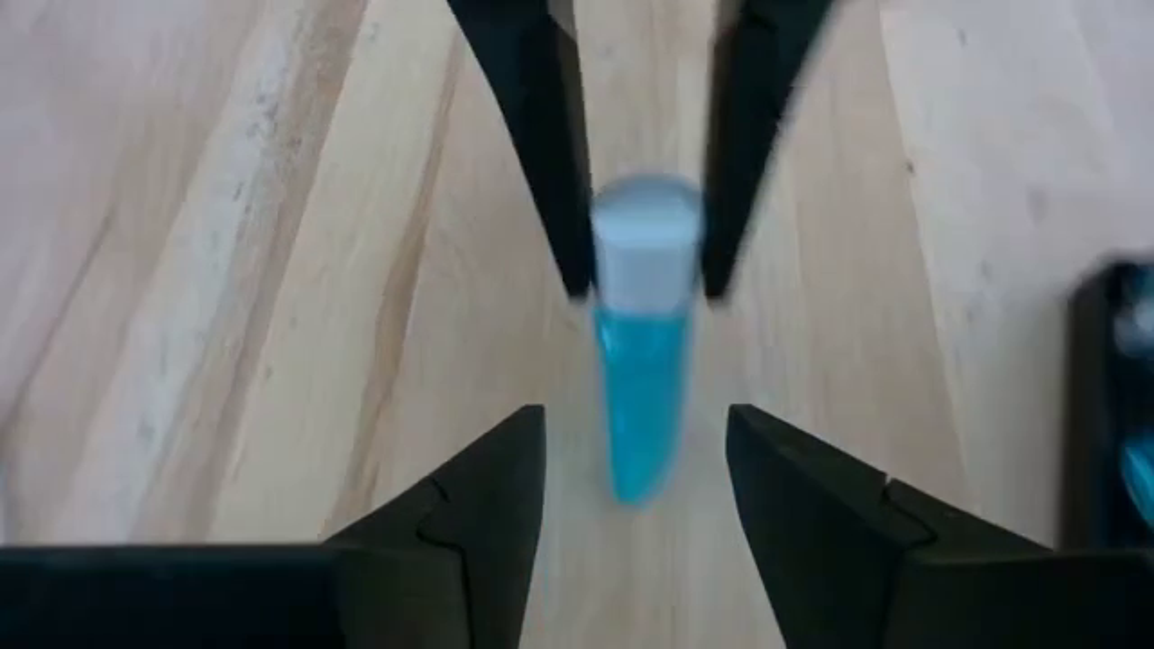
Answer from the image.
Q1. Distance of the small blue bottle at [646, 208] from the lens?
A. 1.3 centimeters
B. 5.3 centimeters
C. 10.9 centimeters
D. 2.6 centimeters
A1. C

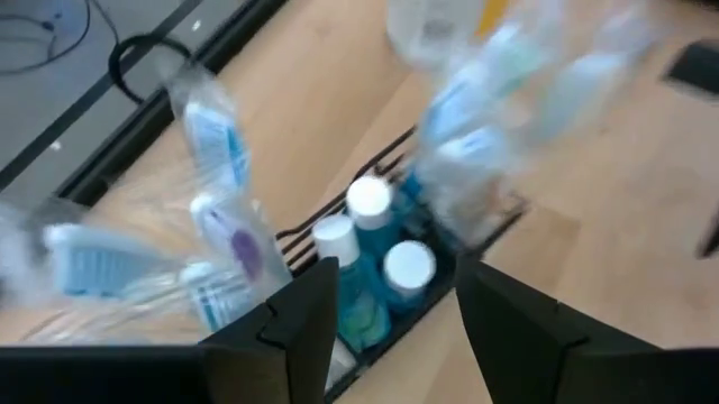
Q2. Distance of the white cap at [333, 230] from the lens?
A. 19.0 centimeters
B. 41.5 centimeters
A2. A

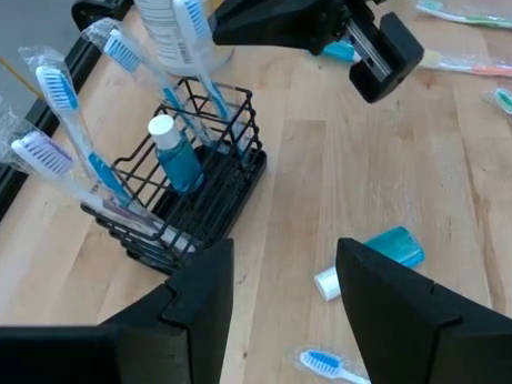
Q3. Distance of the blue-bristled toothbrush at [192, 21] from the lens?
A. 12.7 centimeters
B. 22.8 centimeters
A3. B

